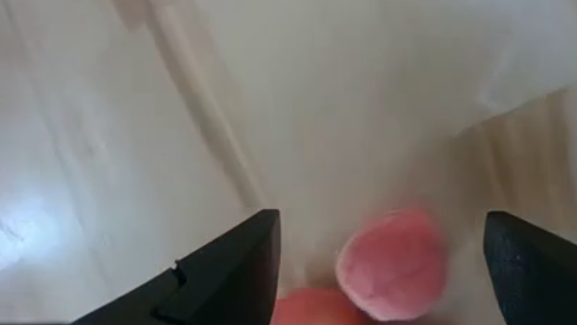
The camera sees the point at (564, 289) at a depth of 3in.
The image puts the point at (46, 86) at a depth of 6in.
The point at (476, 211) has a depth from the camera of 5in.
